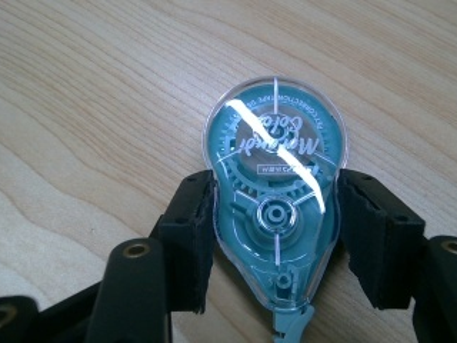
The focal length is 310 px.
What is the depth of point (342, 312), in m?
0.100
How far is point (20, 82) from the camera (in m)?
0.135
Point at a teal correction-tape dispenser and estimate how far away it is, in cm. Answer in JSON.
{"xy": [273, 132], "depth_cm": 9.8}
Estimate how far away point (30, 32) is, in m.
0.146
